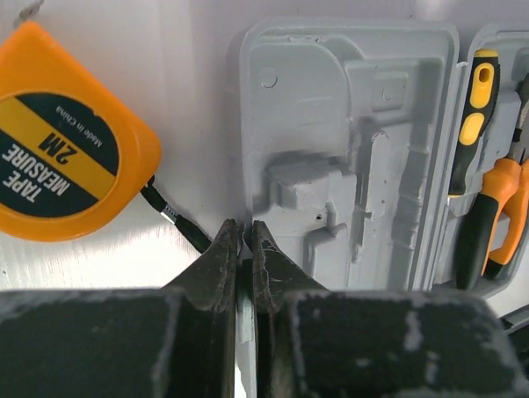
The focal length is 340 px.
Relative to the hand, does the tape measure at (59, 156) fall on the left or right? left
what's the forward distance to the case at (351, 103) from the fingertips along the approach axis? 2.4 in
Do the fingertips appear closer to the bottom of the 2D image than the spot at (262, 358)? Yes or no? no
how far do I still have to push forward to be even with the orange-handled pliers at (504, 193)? 2.5 in
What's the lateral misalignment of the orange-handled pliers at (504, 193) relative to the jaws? right by 7.0 in
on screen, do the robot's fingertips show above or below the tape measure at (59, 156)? below
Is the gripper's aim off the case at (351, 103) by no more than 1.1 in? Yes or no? no
